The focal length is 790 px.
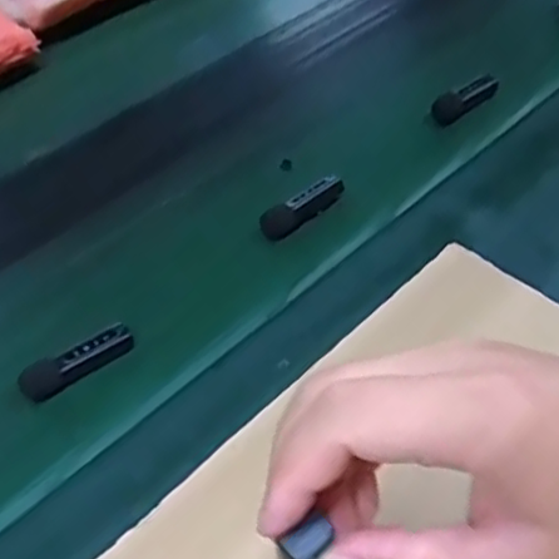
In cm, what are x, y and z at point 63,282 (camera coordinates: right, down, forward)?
(-18.6, 0.3, 68.2)

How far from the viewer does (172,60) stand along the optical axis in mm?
799

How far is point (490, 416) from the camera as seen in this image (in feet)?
0.66

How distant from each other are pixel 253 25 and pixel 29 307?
0.38 metres

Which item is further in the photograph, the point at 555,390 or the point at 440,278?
the point at 440,278

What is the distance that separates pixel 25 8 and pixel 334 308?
1.352 feet

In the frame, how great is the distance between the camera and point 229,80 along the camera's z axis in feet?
2.68

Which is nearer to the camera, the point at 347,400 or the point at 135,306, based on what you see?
the point at 347,400

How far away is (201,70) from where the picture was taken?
2.660 feet

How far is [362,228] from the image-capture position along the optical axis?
517 mm

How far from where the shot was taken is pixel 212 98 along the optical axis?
824mm

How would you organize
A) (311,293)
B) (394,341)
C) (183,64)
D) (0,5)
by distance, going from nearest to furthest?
(394,341) → (311,293) → (0,5) → (183,64)

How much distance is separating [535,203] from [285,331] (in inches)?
7.58

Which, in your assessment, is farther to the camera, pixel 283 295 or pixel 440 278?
pixel 283 295

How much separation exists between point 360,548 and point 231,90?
0.67m

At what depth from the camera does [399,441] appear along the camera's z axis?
20.0 centimetres

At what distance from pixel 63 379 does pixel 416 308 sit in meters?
0.20

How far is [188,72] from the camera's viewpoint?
0.81 meters

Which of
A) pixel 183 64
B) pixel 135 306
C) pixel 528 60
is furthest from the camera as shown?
pixel 528 60

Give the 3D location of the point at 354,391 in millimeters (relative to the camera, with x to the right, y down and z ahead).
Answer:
(20, 30, 207)

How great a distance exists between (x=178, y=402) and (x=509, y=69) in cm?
69.3

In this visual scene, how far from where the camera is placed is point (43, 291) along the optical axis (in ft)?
2.28

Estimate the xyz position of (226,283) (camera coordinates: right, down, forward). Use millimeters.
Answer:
(-35, 3, 523)
